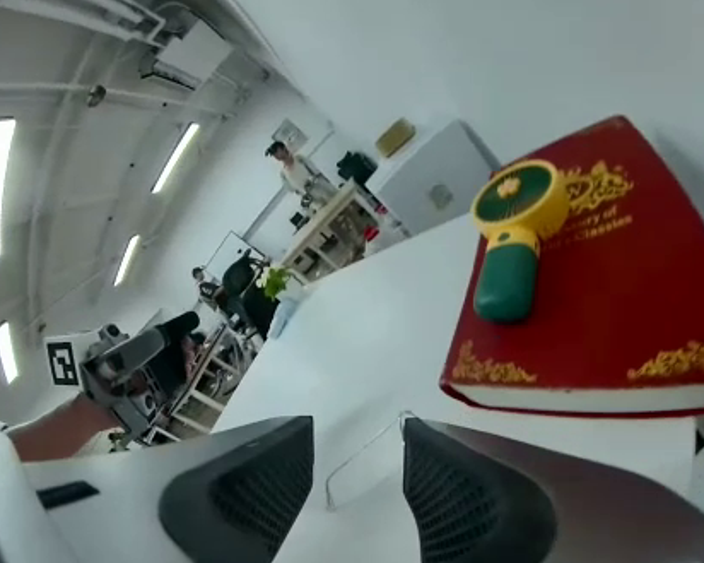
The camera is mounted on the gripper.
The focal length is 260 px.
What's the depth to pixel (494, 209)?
approx. 18.8 centimetres
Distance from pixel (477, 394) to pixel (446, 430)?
approx. 10.0 centimetres
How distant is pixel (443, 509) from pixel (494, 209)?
approx. 20.1 centimetres
